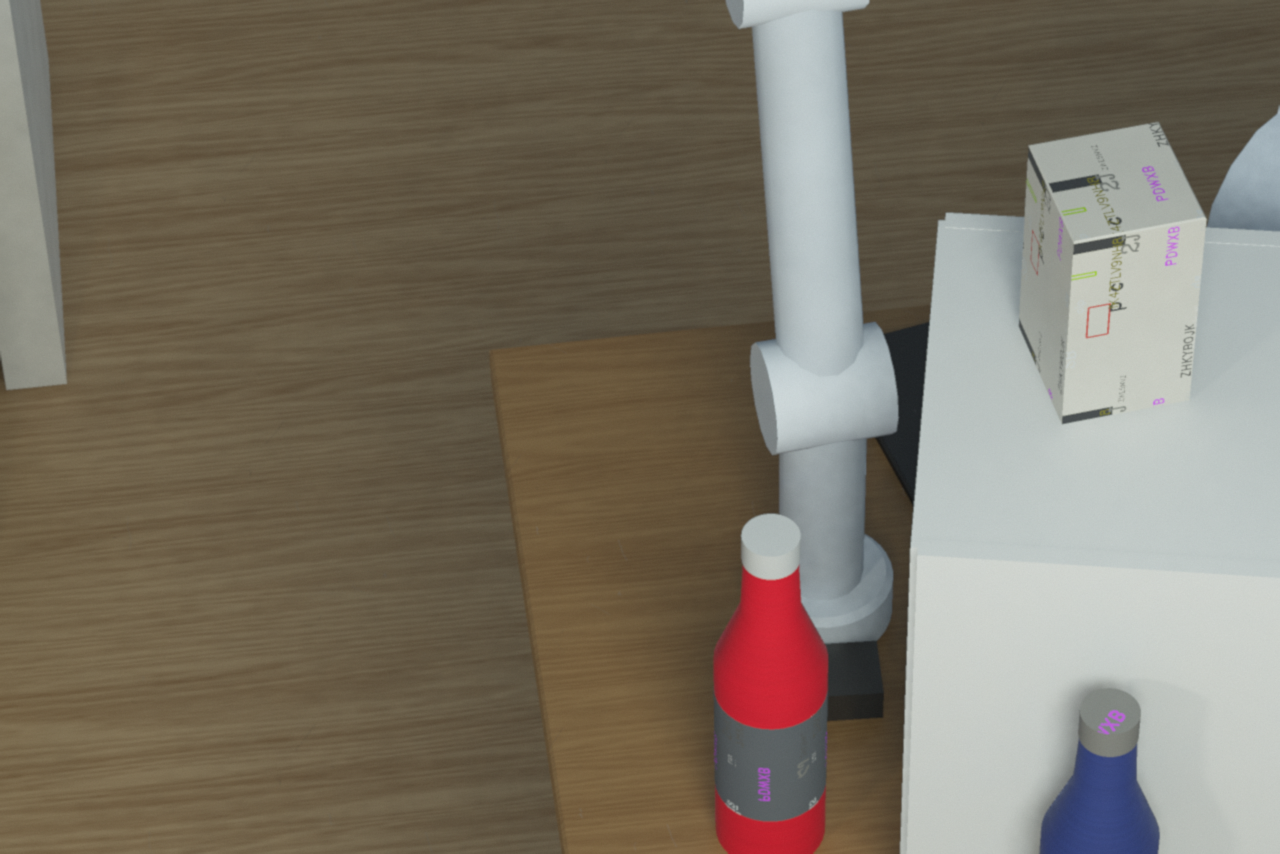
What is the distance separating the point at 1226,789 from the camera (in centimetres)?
233.1

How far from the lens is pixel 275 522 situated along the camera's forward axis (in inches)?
141.33

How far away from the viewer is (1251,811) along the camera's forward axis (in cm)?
234.1

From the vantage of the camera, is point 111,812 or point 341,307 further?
point 341,307

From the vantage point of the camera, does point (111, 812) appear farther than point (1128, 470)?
Yes

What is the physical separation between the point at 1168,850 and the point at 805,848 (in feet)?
0.700

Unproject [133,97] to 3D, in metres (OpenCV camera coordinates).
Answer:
(-0.436, -0.284, 3.948)

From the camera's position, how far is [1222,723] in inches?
90.37

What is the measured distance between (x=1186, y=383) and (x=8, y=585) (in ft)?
4.838

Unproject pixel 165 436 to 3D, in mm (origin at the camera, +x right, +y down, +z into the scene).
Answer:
(-378, 8, 3659)

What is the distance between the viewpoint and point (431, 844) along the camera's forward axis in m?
3.358

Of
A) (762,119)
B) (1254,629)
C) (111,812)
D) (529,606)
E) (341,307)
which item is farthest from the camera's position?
(341,307)

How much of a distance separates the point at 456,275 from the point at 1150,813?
1.569m

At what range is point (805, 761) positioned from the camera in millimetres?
2426

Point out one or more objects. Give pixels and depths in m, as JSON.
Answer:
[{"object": "bottle", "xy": [770, 704], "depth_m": 2.385}]

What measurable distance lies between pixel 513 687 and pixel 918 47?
80.7 cm

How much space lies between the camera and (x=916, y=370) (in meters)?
2.736

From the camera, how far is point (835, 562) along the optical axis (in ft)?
8.366
